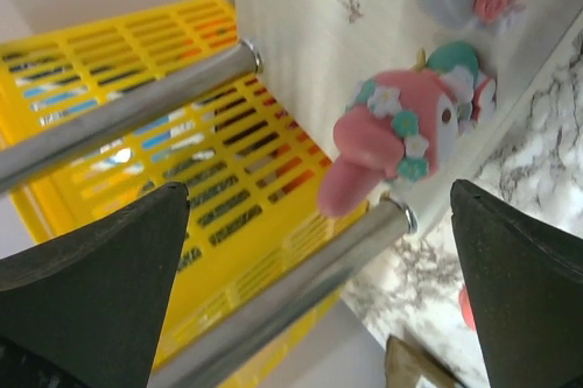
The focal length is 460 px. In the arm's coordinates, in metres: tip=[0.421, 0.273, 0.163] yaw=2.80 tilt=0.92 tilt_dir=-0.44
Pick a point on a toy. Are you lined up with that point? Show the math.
Toy: at (407, 115)
Spot straight below the gripper: (355, 170)
Offset right in the image ≈ 0.003 m
Offset up in the image ≈ 0.017 m
Image right, in the arm's axes = (cos(yaw), sin(yaw)) = (cos(2.80), sin(2.80)) = (-0.942, 0.335)
Image up, in the arm's axes = (-sin(yaw), cos(yaw)) = (-0.335, -0.942)
Move = offset right × image right + offset up × image up = 0.003 × (-0.942, 0.335) + 0.017 × (-0.335, -0.942) = (-0.009, -0.015) m
New position = tip + move = (0.421, 0.273) + (-0.009, -0.015) = (0.412, 0.258) m
Distance to move = √((-0.009)² + (-0.015)²) = 0.017 m
Lined up (within 0.02 m)? 0.017 < 0.02, so yes
